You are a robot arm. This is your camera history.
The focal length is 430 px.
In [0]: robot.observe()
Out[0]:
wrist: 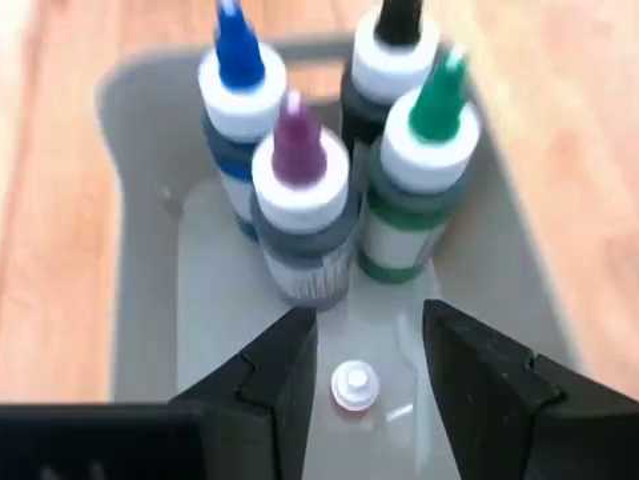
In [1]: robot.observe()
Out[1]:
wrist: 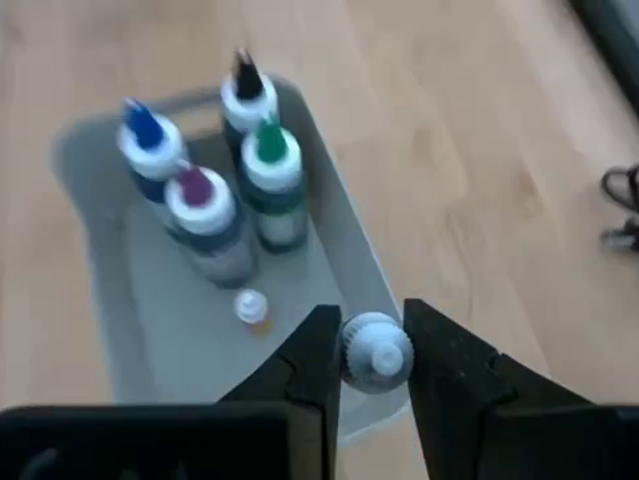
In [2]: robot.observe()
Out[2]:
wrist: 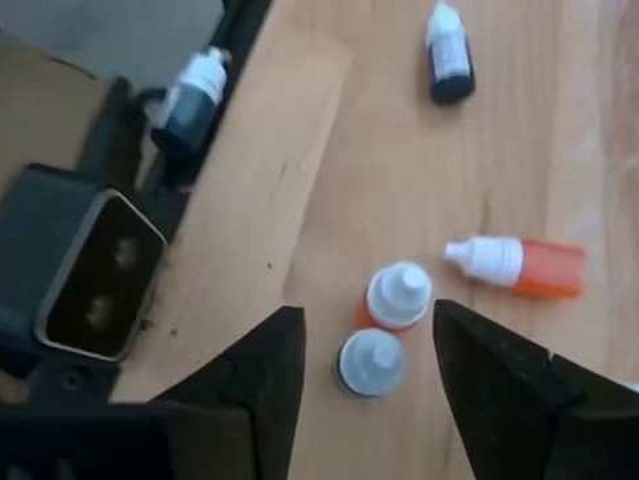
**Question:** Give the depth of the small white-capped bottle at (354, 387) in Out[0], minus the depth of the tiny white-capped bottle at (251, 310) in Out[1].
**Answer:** -77 mm

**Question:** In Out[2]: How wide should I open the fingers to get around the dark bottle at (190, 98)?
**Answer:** ~18 mm

